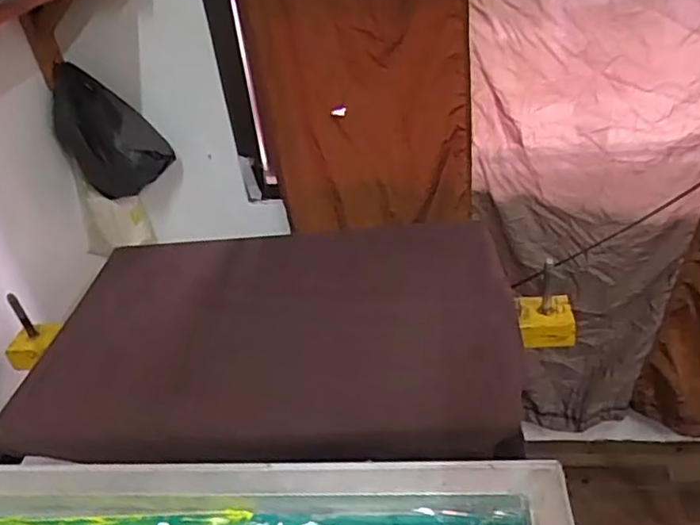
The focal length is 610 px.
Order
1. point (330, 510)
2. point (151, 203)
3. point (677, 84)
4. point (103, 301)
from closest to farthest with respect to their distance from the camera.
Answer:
point (330, 510) < point (103, 301) < point (677, 84) < point (151, 203)

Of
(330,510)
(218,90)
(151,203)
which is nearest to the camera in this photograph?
(330,510)

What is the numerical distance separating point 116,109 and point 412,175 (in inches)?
22.30

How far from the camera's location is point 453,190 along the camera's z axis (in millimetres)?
1211

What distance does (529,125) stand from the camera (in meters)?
1.095

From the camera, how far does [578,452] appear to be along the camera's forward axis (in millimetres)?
1594

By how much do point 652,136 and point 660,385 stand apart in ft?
1.996

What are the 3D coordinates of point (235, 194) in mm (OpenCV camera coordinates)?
(-236, -139, 1254)

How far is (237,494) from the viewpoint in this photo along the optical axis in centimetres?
58.7

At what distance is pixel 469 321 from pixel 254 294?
1.016 feet

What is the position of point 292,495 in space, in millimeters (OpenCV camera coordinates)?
(-55, 220, 582)

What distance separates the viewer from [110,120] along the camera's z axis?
1050mm

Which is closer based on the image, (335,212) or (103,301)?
(103,301)

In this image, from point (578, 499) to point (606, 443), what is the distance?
187 millimetres

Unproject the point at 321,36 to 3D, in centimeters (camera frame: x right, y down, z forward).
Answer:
(-4.9, -38.8, 104.8)

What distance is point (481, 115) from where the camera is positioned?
1.111 m

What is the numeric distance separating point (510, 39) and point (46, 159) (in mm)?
838

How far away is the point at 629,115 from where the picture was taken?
105.9cm

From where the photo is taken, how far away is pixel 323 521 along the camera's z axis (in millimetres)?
575

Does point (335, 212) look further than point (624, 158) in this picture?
Yes

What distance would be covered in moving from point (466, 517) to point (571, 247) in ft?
2.515

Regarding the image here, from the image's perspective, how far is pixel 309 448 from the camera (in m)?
0.689
